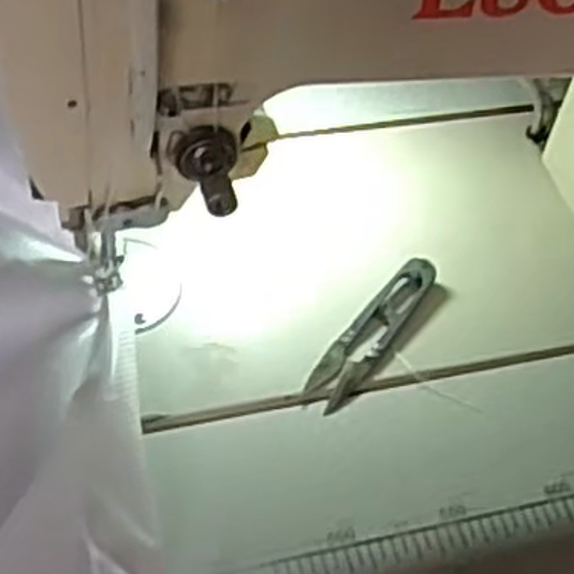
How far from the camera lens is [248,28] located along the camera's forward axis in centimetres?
35.3

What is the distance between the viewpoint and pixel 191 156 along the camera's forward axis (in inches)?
15.10

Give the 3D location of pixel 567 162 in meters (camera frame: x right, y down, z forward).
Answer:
(0.160, -0.071, 0.574)

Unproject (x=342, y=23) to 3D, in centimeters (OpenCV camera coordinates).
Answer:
(2.0, -9.6, 36.2)

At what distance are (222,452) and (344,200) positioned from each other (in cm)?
20.7

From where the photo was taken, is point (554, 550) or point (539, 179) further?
point (539, 179)

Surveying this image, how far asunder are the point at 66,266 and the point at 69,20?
0.179 meters

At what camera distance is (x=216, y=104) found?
0.374m

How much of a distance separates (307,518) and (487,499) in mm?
81

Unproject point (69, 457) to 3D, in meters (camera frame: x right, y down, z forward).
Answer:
(-0.084, 0.066, 0.387)

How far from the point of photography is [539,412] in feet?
1.550

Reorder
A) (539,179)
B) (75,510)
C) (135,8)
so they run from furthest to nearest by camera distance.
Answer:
1. (539,179)
2. (75,510)
3. (135,8)

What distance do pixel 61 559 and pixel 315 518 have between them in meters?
0.114

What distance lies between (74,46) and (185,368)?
0.587 ft

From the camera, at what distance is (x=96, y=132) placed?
373 mm

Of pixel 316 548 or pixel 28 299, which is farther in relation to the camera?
pixel 28 299

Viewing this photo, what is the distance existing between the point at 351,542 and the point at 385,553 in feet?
0.048

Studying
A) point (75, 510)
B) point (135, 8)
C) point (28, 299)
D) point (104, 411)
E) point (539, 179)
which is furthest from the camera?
point (539, 179)

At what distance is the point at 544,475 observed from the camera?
453mm

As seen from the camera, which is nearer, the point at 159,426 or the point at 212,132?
the point at 212,132

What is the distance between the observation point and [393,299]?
50.5 centimetres

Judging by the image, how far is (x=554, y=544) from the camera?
0.432m

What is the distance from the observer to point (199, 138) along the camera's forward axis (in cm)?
38.1
